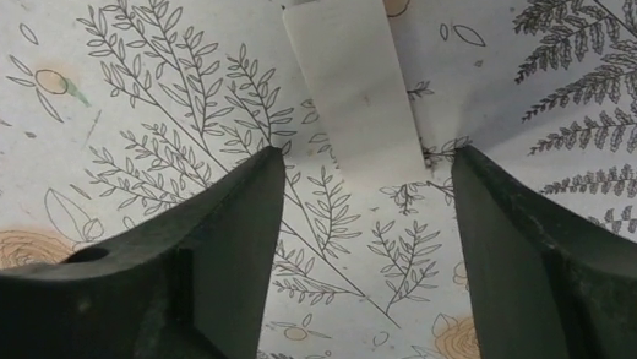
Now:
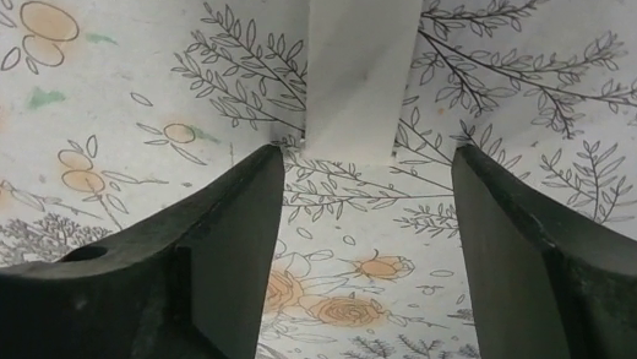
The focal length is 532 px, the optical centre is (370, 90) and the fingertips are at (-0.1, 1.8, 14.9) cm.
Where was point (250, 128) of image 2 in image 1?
[128, 103]
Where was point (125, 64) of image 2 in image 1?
out of view
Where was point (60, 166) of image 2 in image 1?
out of view
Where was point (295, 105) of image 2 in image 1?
[182, 99]
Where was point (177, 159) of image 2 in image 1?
[33, 106]
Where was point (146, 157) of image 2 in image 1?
[0, 92]
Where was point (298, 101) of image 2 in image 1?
[187, 95]
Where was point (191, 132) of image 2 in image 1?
[64, 86]
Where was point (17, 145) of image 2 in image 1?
out of view
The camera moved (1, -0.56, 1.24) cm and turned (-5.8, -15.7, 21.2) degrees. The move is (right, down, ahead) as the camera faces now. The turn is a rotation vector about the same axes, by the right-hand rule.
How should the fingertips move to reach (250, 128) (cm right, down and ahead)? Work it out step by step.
In image 1: (128, 103)
Lens distortion: small
With the camera's turn undone = (128, 103) rotated by (5.8, 15.7, -21.2) degrees = (295, 105)
Disparity in x = 295 − 250 = 45 px
Pixels from centre = 295 − 370 = -75 px
Depth = (focal length × move right − pixels from centre × move ahead) / disparity = (532 × 1 − (-75) × 1.24) / 45 = (532 − (-93)) / 45 = 625 / 45 = 13.9 cm
Right of the camera = (x − centre x) × depth / focal length = (250 − 370) × 13.9 / 532 = -3.1 cm
Down from the camera = (y − centre y) × depth / focal length = (128 − 90) × 13.9 / 532 = 1.0 cm
Offset = (right, down, depth) − fingertips = (-3.1, 1.0, 13.9) − (-0.1, 1.8, 14.9) = (-3.0, -0.8, -1.0) cm
Would closing now pinch that exact spot? maybe
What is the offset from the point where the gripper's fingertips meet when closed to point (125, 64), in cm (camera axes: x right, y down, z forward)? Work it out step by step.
In image 1: out of view, so can't triangulate
Estimated depth ≈ 13.1 cm
Right of the camera = (x − centre x) × depth / focal length = (125 − 370) × 13.1 / 532 = -6.0 cm
Down from the camera = (y − centre y) × depth / focal length = (64 − 90) × 13.1 / 532 = -0.6 cm
Offset = (right, down, depth) − fingertips = (-6.0, -0.6, 13.1) − (-0.1, 1.8, 14.9) = (-5.9, -2.4, -1.8) cm
Would closing now pinch that exact spot? no
